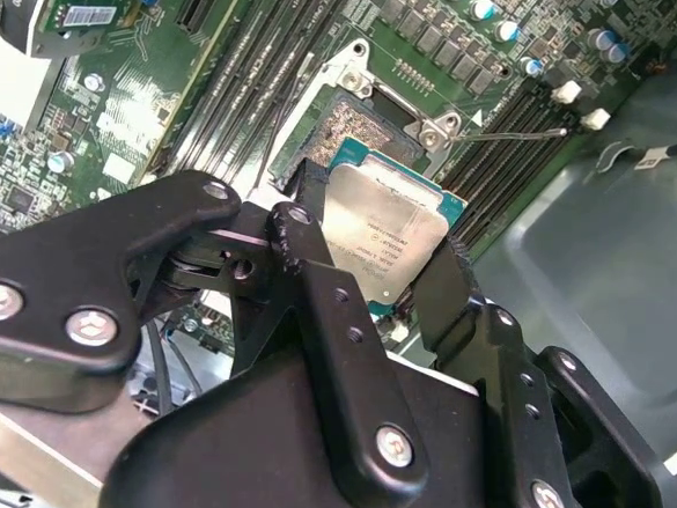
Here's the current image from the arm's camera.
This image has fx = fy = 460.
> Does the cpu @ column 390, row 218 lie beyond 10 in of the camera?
Nope
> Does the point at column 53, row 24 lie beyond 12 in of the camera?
Nope
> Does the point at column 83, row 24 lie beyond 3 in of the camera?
Yep
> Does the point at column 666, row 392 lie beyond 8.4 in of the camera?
Nope
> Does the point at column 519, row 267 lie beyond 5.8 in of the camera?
Yep
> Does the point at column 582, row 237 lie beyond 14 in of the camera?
Nope
